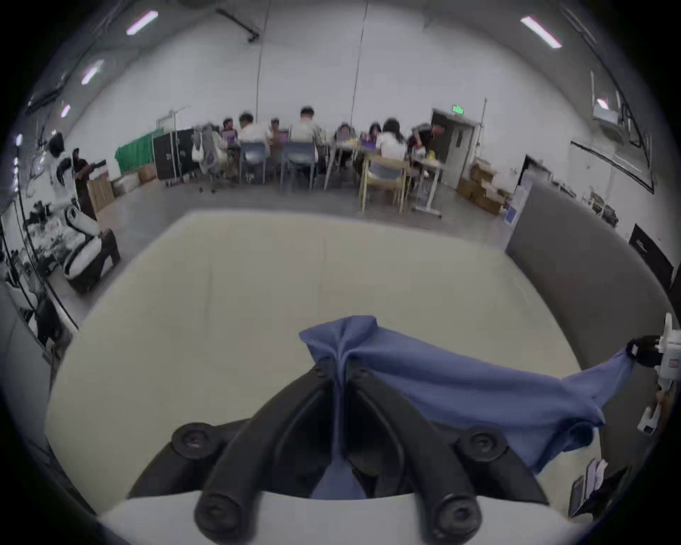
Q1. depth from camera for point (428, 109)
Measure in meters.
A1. 3.824 m

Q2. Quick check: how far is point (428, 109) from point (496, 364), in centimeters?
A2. 601.8 cm

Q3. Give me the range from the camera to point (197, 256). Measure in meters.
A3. 0.661 m

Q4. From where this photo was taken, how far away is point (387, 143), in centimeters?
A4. 203.8 cm

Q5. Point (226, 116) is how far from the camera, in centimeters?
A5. 392.1 cm

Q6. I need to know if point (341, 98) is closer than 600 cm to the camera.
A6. yes

